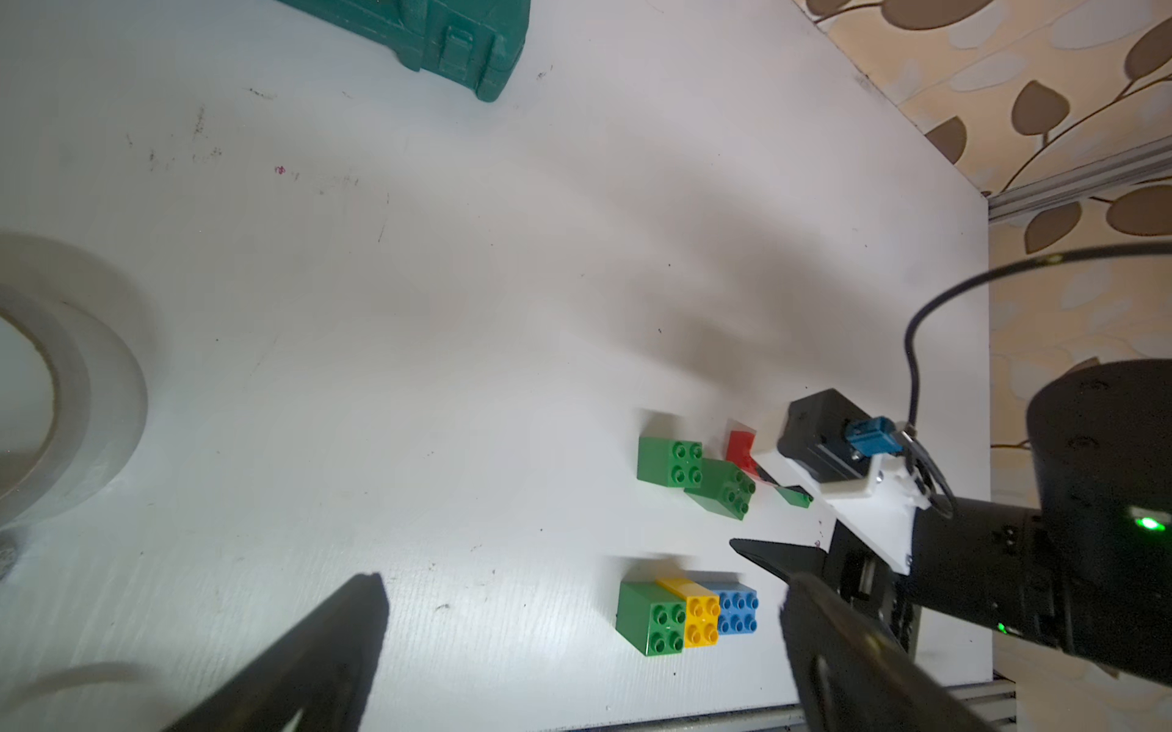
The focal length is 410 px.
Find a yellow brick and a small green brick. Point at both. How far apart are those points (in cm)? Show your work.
Yellow brick: at (702, 601), depth ≈ 29.0 cm
Small green brick: at (649, 621), depth ≈ 27.0 cm
Difference in the image plane ≈ 4.1 cm
Depth difference = 29.0 - 27.0 = 2.0 cm
Straight-line distance = sqrt(difference in the image plane^2 + depth difference^2) = sqrt(4.1^2 + 2.0^2) = 4.6 cm
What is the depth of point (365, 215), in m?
0.25
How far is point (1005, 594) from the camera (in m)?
0.20
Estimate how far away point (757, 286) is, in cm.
40.2
